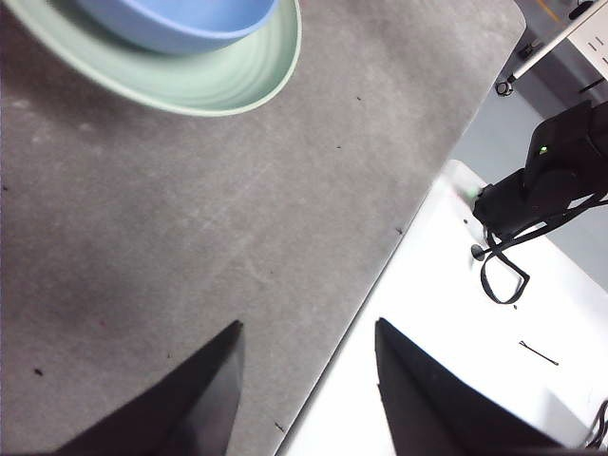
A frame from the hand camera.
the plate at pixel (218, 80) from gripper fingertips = 0.256m
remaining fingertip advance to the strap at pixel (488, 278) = 0.316m
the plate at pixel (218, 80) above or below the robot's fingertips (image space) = Above
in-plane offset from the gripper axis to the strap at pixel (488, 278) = Right: 0.192m, down: 0.145m
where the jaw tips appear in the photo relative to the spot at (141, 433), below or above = Above
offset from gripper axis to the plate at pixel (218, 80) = Left: 0.070m, up: 0.062m
